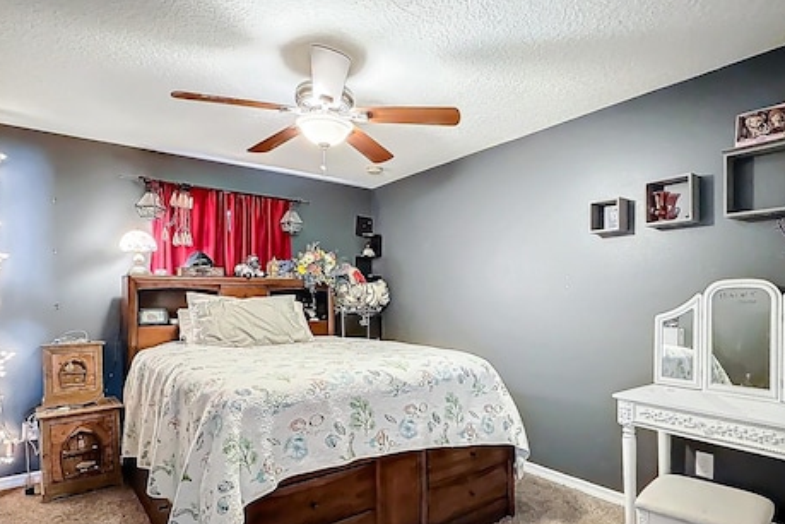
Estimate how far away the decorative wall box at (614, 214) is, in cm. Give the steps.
Edges: (589, 217), (634, 217)
True size ≈ 28.5 cm
Size in pixels = 634 - 589 = 45 px
Focal length ≈ 460 px
Distance from the camera = focal length × true size / size in pixels = 460 × 28.5 / 45 = 291.3 cm
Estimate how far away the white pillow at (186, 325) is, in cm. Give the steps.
Edges: (183, 307), (186, 342)
True size ≈ 26.4 cm
Size in pixels = √((186 - 183)² + (342 - 307)²) = 35 px
Distance from the camera = focal length × true size / size in pixels = 460 × 26.4 / 35 = 347.0 cm
